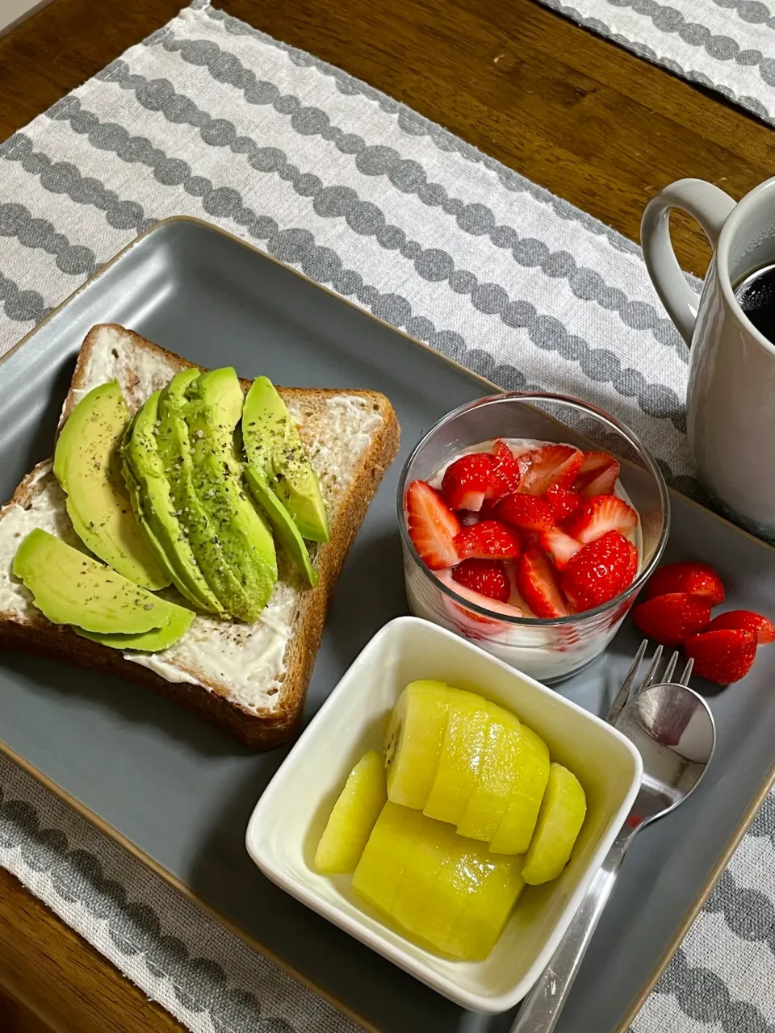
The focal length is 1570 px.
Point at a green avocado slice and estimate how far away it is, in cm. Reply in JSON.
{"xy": [228, 486], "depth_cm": 52.7}
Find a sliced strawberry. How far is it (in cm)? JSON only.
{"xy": [431, 526], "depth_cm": 51.8}
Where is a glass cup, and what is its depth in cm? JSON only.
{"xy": [534, 424], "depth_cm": 55.8}
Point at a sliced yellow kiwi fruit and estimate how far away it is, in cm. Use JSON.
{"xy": [523, 794], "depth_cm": 47.6}
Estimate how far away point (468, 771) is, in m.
0.473
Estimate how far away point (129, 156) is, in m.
0.666
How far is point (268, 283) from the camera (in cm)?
60.9
